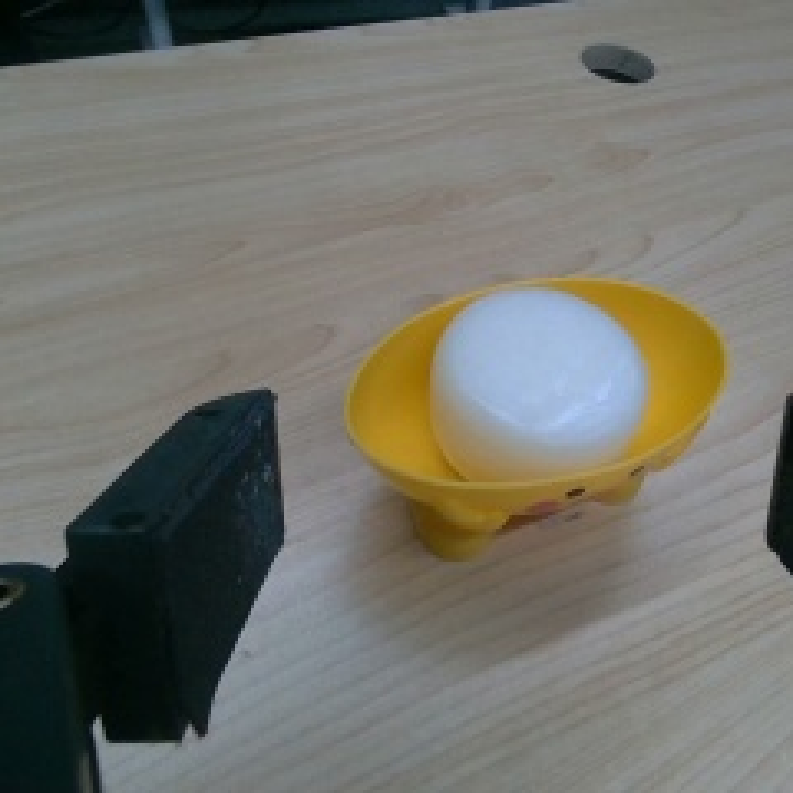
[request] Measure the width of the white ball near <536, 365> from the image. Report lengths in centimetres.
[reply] Best guess: 6.3 centimetres.
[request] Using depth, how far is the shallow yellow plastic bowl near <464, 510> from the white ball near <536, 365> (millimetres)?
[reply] Looks like 46 millimetres.
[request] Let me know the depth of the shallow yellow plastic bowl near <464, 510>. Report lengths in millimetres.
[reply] I'd estimate 203 millimetres.
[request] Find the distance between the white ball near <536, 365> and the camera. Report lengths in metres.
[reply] Somewhere near 0.207 metres.
